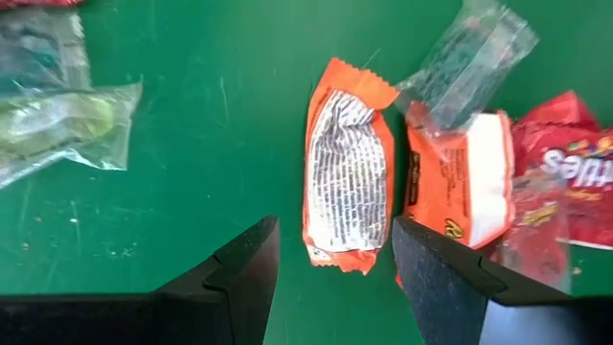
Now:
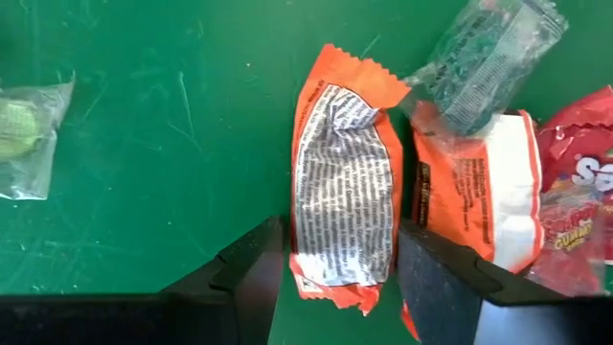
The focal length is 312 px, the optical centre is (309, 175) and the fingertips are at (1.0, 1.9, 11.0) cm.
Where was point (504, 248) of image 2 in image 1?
[479, 221]
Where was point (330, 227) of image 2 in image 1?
[336, 203]
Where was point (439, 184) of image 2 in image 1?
[427, 168]
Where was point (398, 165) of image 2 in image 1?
[391, 154]
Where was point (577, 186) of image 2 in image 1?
[544, 173]
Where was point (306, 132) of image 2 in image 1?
[317, 128]
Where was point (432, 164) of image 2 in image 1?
[422, 152]
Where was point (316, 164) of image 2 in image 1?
[325, 153]
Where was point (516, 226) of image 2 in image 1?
[490, 204]
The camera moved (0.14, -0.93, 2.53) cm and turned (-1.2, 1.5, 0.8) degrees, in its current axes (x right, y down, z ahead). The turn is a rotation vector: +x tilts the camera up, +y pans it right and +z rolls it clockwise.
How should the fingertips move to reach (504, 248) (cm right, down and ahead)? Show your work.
In image 1: (479, 221)
Lens distortion: small
Corrected for the turn = (479, 221) rotated by (1.2, -1.5, -0.8) degrees = (469, 211)
Disparity in y = 211 - 248 = -37 px
Pixels from centre = 211 - 175 = 36 px
Depth = (focal length × move down - pixels from centre × move ahead) / disparity = (312 × (-0.93) - 36 × 2.53) / (-37) = (-290.16 - 91.08) / (-37) = -381.24 / (-37) = 10.3 cm
Right of the camera = (x - centre x) × depth / focal length = (504 - 309) × 10.3 / 312 = 6.4 cm
Down from the camera = (y - centre y) × depth / focal length = (248 - 175) × 10.3 / 312 = 2.4 cm
Offset = (right, down, depth) - fingertips = (6.4, 2.4, 10.3) - (1.0, 1.9, 11.0) = (5.4, 0.5, -0.7) cm
If I closed now, would that point be between the fingertips? no
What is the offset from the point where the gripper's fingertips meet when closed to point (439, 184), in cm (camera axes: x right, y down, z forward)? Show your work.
In image 1: (427, 168)
Lens distortion: small
Corrected for the turn = (427, 168) rotated by (1.2, -1.5, -0.8) degrees = (418, 160)
Disparity in y = 160 - 184 = -24 px
Pixels from centre = 160 - 175 = -15 px
Depth = (focal length × move down - pixels from centre × move ahead) / disparity = (312 × (-0.93) - (-15) × 2.53) / (-24) = (-290.16 - (-37.95)) / (-24) = -252.21 / (-24) = 10.5 cm
Right of the camera = (x - centre x) × depth / focal length = (439 - 309) × 10.5 / 312 = 4.4 cm
Down from the camera = (y - centre y) × depth / focal length = (184 - 175) × 10.5 / 312 = 0.3 cm
Offset = (right, down, depth) - fingertips = (4.4, 0.3, 10.5) - (1.0, 1.9, 11.0) = (3.4, -1.6, -0.5) cm
If I closed now, would that point be between the fingertips? maybe
